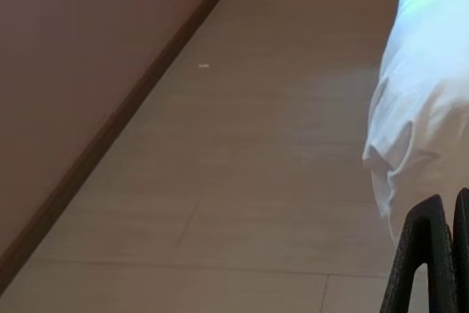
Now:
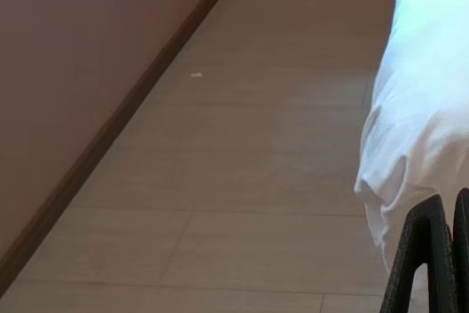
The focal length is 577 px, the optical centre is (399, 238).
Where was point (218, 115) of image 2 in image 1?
[225, 105]
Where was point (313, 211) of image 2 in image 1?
[318, 196]
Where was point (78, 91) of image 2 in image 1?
[90, 79]
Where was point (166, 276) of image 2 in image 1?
[175, 257]
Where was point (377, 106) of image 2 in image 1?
[384, 78]
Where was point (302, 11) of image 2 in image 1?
[307, 5]
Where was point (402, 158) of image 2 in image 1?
[408, 124]
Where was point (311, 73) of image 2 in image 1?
[316, 64]
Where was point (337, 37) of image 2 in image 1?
[341, 30]
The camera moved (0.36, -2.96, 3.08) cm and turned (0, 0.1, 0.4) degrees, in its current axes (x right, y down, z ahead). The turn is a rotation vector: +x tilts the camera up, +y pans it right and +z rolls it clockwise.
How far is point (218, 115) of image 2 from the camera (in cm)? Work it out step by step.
Match in image 1: (225, 105)
Lens distortion: small
Without the rotation = (225, 105) rotated by (0, -0.1, -0.4) degrees = (223, 106)
Shift in y = 106 − 115 = -9 px, too small to triangulate
Depth by eye ≈ 137.0 cm
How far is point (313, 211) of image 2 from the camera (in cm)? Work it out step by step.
Match in image 1: (318, 196)
Lens distortion: small
Without the rotation = (318, 196) rotated by (0, -0.1, -0.4) degrees = (317, 197)
Shift in y = 197 − 211 = -14 px
Pixels from centre = 197 − 238 = -41 px
Depth = (focal length × move down − pixels from centre × move ahead) / shift = (577 × (-2.96) − (-41) × 3.08) / (-14) = (-1707.92 − (-126.28)) / (-14) = -1581.64 / (-14) = 113.0 cm
